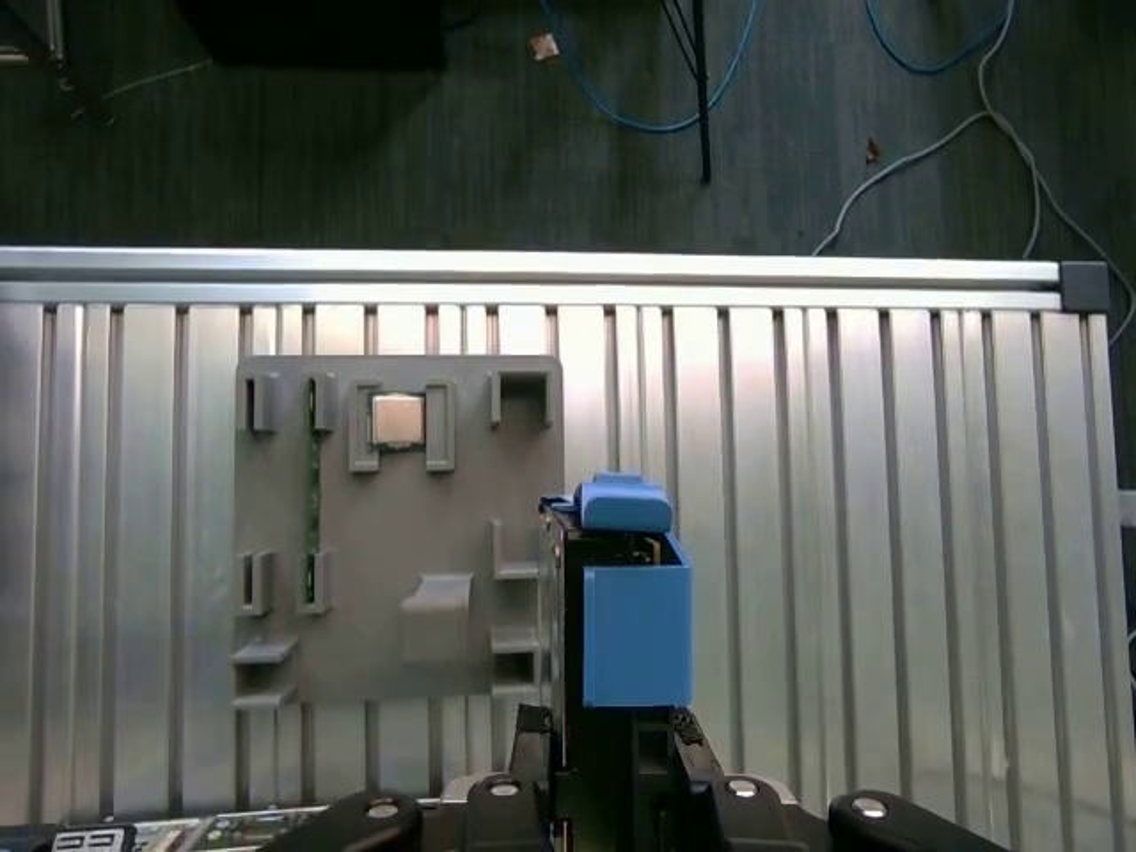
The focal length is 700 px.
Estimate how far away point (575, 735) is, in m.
0.129
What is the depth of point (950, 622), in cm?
48.7
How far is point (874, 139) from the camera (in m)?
1.405
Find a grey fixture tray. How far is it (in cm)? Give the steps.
Position in the image: (393, 474)
Edges: (398, 357), (398, 696)
Size in the image = 696 - 357 = 339 px
Physical size ~ 21.4 cm
Depth = focal length * physical size / size in the image = 700 * 21.4 / 339 = 44.2 cm
